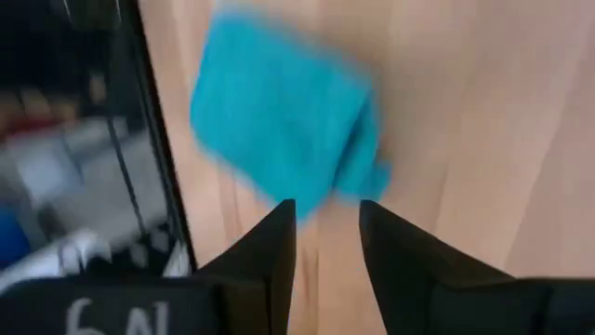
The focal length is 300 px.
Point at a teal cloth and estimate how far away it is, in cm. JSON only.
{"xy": [284, 110], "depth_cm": 19.9}
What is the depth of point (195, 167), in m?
0.32
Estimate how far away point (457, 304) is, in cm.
5.3
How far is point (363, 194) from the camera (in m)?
0.20
